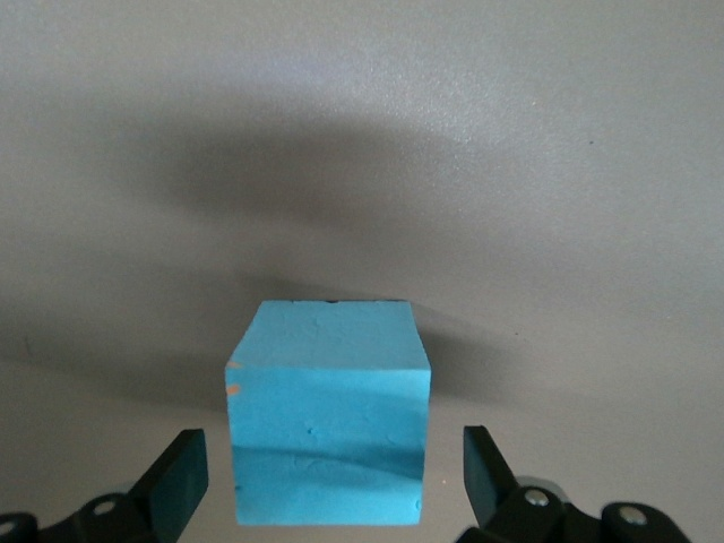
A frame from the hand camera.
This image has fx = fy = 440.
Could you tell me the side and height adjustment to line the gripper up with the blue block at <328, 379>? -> left 0.0 cm, then up 3.2 cm
